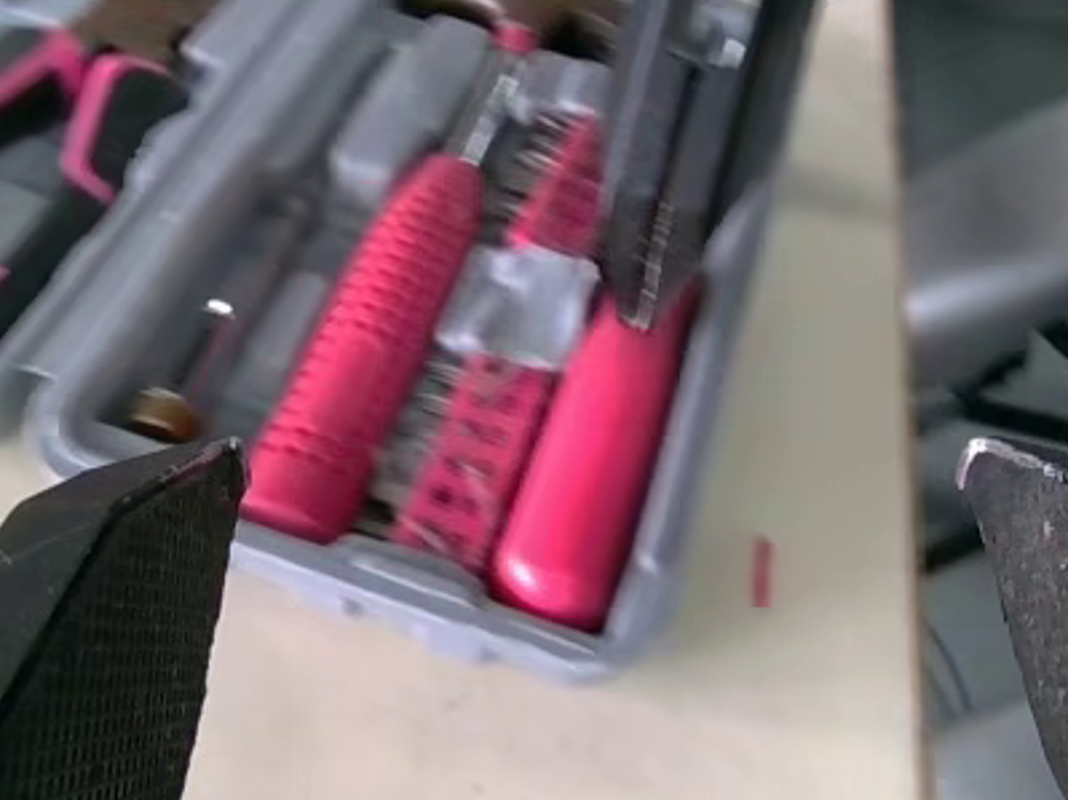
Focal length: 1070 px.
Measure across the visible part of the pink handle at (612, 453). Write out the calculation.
Real size: about 2.1 cm
Endpoints: (545, 431), (652, 466)
Apparent size = sqrt((652 - 545)^2 + (466 - 431)^2) = 113 px
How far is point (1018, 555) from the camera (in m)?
0.094
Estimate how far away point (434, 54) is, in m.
0.252
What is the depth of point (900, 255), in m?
0.261
